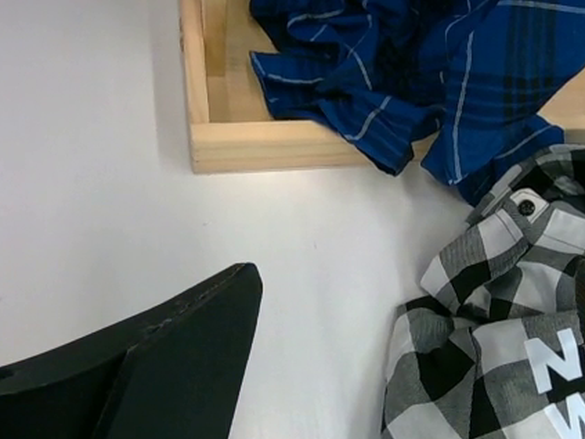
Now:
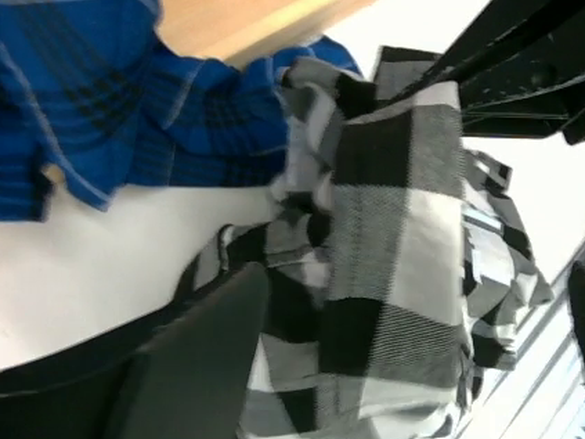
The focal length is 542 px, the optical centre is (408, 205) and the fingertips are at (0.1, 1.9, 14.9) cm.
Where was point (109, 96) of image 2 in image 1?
[532, 94]
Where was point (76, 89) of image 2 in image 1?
[517, 78]
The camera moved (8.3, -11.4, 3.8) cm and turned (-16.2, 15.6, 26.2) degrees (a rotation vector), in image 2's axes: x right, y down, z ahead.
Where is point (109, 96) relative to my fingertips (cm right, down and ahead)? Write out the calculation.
Match in image 1: (532, 94)
Lens distortion: small
With the camera's turn undone = (532, 94) rotated by (16.2, -15.6, -26.2) degrees = (287, -88)
Parallax in y = -88 - 96 = -184 px
Pixels from centre = -88 - 205 = -293 px
Depth = (focal length * move down - pixels from centre * move ahead) / parallax = (542 * (-11.4) - (-293) * 3.8) / (-184) = (-6178.8 - (-1113.4)) / (-184) = -5065.4 / (-184) = 27.5 cm
Right of the camera ~ -15.3 cm
Down from the camera ~ -5.6 cm
From the fingertips = (right, down, depth) - fingertips = (-15.3, -5.6, 27.5) - (0.1, 1.9, 14.9) = (-15.4, -7.5, 12.6) cm
Between the fingers? no
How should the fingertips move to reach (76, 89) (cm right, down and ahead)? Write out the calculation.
Match in image 1: (517, 78)
Lens distortion: small
With the camera's turn undone = (517, 78) rotated by (16.2, -15.6, -26.2) degrees = (263, -101)
Parallax in y = -101 - 89 = -190 px
Pixels from centre = -101 - 205 = -306 px
Depth = (focal length * move down - pixels from centre * move ahead) / parallax = (542 * (-11.4) - (-306) * 3.8) / (-190) = (-6178.8 - (-1162.8)) / (-190) = -5016 / (-190) = 26.4 cm
Right of the camera ~ -16.4 cm
Down from the camera ~ -5.7 cm
From the fingertips = (right, down, depth) - fingertips = (-16.4, -5.7, 26.4) - (0.1, 1.9, 14.9) = (-16.5, -7.6, 11.5) cm
Between the fingers? no
